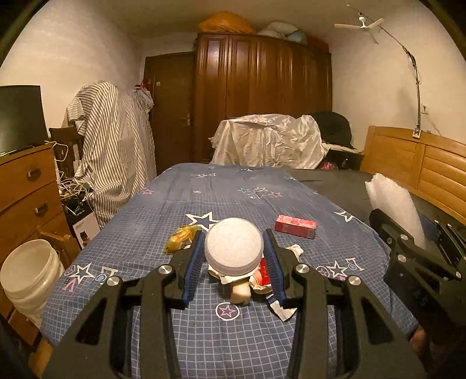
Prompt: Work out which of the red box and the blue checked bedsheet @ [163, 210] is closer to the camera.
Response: The red box

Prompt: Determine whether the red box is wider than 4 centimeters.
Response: Yes

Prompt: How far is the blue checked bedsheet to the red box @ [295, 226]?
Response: About 43.5 centimeters

